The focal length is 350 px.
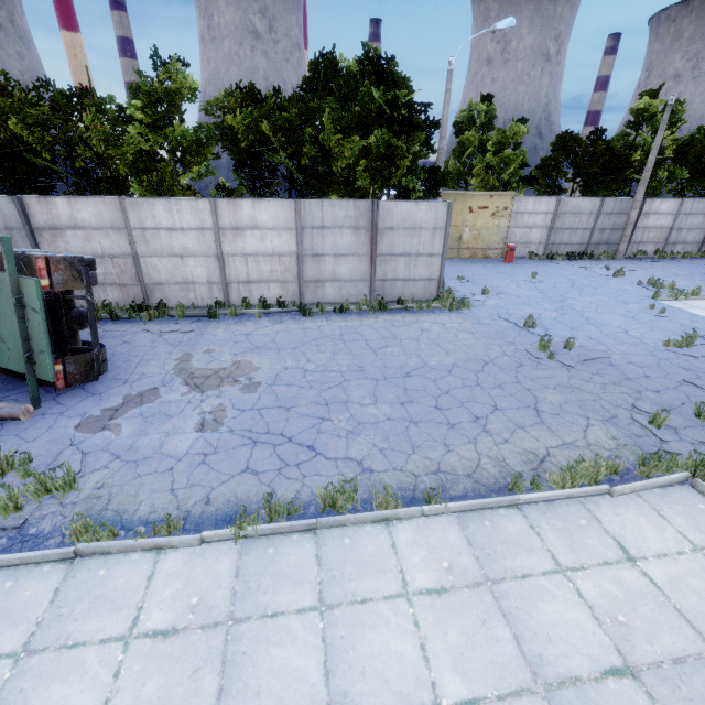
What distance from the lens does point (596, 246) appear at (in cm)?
2375

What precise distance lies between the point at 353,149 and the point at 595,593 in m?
15.1

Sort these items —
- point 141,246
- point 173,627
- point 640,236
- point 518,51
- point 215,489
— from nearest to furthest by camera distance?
1. point 173,627
2. point 215,489
3. point 141,246
4. point 640,236
5. point 518,51

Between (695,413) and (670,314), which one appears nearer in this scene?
(695,413)

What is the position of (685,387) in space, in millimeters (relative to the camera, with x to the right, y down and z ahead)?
(8065, 840, 8531)

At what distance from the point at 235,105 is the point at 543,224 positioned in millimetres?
19021

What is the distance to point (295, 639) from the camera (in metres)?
3.69

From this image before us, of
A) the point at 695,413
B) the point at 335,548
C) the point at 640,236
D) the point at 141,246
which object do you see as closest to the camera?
the point at 335,548

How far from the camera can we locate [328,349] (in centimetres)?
1005

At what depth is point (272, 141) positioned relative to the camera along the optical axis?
1446 centimetres

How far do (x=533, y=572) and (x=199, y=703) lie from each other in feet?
12.6

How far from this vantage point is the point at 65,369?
752cm

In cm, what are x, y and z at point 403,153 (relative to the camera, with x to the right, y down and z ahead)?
(201, -781, 1384)

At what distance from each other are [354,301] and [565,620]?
37.3ft

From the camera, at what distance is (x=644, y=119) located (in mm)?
23828

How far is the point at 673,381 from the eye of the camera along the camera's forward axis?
8.76 m

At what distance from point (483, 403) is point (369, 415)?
2.56 m

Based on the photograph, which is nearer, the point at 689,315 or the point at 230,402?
the point at 230,402

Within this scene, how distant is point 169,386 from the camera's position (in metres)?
8.12

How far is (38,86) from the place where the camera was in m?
13.1

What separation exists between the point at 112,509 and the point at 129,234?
9.80m

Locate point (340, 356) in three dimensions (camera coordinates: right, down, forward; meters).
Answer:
(-0.32, 0.11, 9.68)

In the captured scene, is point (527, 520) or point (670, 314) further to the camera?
point (670, 314)
